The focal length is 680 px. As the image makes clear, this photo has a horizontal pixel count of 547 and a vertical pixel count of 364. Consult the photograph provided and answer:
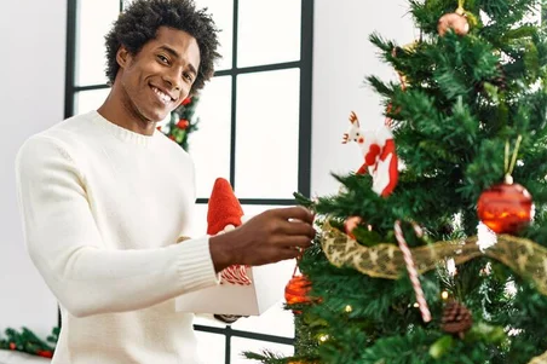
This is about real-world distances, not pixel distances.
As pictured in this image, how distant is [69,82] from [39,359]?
3.29ft

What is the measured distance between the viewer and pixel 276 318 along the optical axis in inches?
79.2

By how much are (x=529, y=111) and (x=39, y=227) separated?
0.76 meters

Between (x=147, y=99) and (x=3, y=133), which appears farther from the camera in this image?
(x=3, y=133)

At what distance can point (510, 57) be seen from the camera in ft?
3.00

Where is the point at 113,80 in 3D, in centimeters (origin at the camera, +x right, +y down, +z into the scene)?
(-35, -22, 153)

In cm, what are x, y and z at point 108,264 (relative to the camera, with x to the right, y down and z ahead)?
(-24, 12, 102)

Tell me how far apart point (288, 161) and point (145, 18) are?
0.73 meters

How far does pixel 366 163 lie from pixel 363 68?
33.0 inches

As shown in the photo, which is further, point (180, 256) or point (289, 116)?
point (289, 116)

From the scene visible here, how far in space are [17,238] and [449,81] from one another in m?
2.24

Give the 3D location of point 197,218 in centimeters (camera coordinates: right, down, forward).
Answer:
(-25, 12, 227)

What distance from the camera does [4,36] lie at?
2.79 m

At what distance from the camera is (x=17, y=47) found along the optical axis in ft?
8.92

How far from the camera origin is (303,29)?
73.3 inches

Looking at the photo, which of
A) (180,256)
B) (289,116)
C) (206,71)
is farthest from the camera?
(289,116)

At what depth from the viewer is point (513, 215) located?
738 mm

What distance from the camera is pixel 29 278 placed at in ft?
8.63

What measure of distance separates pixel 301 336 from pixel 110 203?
17.1 inches

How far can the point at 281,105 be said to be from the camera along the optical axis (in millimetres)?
2030

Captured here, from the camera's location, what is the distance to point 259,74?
82.1 inches

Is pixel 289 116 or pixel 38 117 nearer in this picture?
pixel 289 116

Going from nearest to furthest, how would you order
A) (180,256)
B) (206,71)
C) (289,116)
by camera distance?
(180,256) < (206,71) < (289,116)
